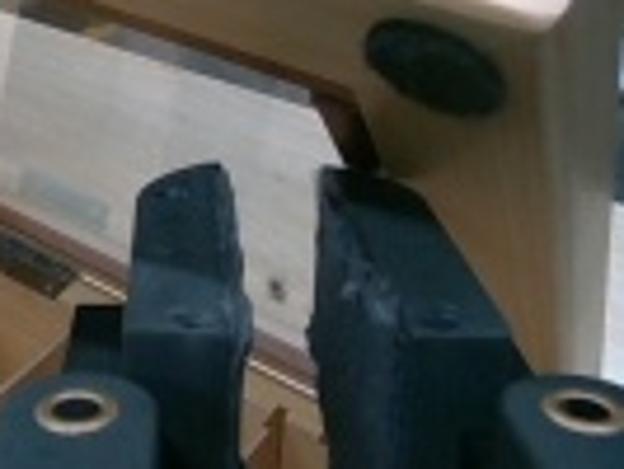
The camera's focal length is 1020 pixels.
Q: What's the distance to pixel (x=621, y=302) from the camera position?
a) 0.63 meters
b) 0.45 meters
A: b
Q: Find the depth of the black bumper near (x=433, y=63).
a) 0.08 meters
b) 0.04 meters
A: a
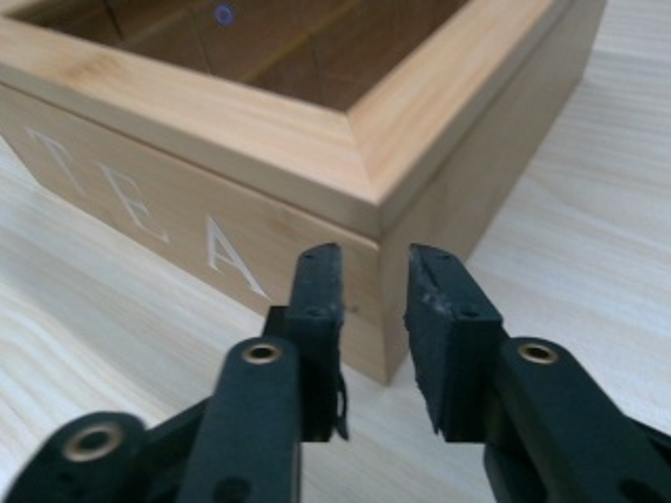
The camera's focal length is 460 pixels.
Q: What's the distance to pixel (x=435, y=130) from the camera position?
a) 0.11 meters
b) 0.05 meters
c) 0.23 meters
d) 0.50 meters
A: a
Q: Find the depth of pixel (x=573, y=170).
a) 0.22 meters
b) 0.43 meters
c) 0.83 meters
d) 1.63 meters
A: a
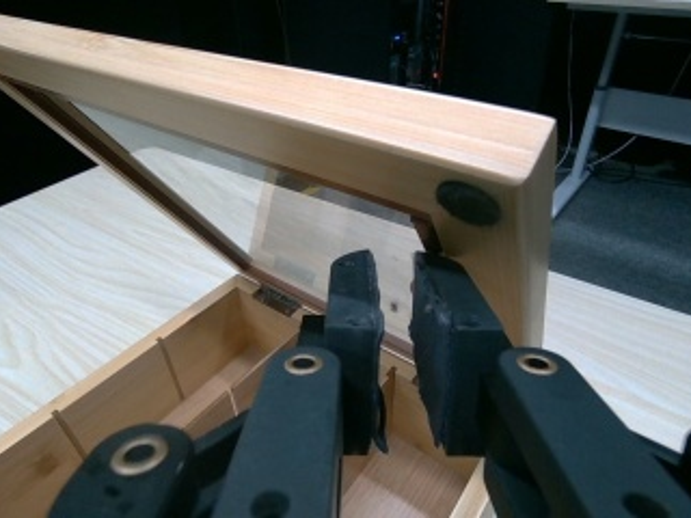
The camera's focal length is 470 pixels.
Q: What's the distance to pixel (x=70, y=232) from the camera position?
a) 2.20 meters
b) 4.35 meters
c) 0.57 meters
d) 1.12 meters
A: c
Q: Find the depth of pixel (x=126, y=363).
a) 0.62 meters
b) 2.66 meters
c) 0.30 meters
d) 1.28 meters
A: c
